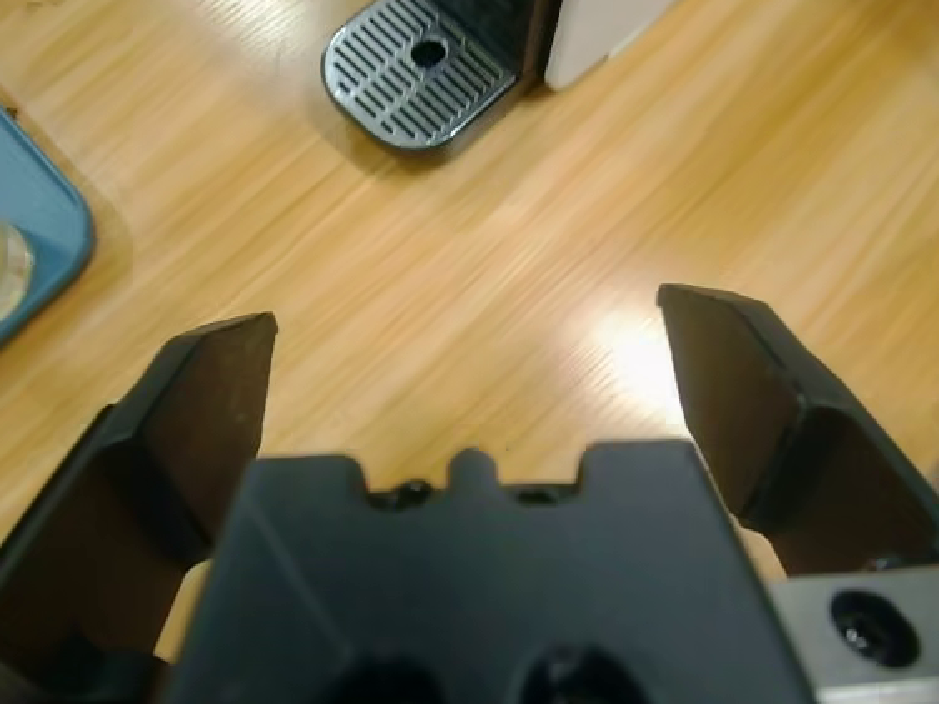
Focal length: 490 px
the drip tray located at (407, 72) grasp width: 0.082 meters
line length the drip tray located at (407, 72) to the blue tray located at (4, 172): 0.220 meters
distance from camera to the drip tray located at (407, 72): 0.246 meters
